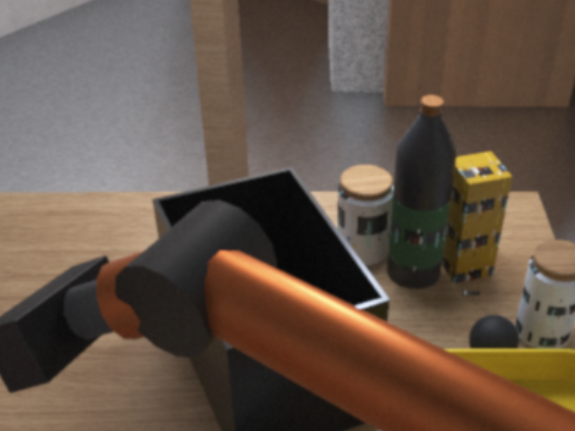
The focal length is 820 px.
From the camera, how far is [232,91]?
223.4cm

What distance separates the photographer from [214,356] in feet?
3.239

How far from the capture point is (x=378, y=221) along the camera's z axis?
4.210 feet

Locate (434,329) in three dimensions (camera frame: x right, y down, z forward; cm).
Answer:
(22.1, 17.1, 122.2)

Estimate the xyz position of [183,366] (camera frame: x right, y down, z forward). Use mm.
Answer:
(-147, 215, 1174)

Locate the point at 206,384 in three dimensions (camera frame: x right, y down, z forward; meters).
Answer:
(-0.107, 0.224, 1.096)

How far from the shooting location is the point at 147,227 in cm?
143.2

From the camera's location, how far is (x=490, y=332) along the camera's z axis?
1.122 m

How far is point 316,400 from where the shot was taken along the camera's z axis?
1.012 meters

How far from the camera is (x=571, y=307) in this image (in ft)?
3.689

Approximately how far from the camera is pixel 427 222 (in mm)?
1213

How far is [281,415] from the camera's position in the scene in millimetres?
1003
